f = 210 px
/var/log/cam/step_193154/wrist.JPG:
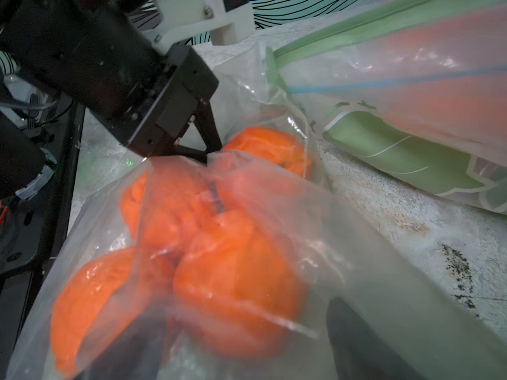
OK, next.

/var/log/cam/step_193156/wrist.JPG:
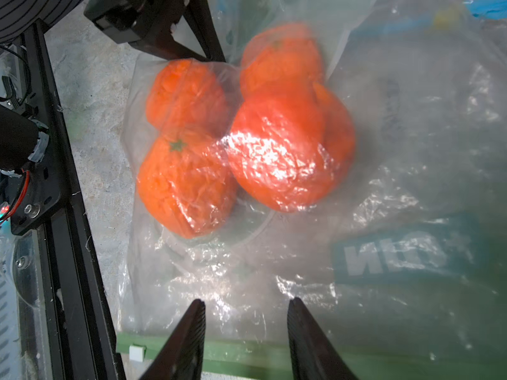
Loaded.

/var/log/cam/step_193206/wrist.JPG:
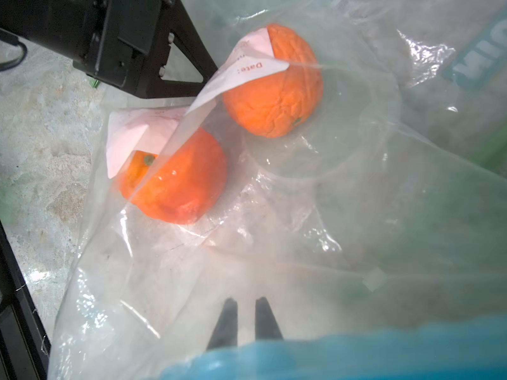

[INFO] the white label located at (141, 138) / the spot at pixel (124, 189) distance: 0.035 m
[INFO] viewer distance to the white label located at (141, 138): 0.130 m
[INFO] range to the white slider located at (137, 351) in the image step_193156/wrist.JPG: 0.149 m
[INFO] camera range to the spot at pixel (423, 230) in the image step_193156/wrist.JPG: 0.139 m
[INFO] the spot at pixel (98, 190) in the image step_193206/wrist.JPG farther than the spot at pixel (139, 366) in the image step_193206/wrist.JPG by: 0.042 m
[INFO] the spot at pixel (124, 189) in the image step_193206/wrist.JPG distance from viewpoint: 0.138 m
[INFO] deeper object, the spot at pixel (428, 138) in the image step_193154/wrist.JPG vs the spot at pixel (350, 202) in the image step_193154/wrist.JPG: the spot at pixel (350, 202) in the image step_193154/wrist.JPG
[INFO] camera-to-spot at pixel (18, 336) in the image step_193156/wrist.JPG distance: 0.178 m
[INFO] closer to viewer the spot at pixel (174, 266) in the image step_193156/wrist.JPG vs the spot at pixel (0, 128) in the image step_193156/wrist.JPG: the spot at pixel (174, 266) in the image step_193156/wrist.JPG
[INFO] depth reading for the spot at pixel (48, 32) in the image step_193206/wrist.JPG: 0.101 m
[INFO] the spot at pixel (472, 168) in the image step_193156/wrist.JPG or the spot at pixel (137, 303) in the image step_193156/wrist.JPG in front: the spot at pixel (472, 168) in the image step_193156/wrist.JPG
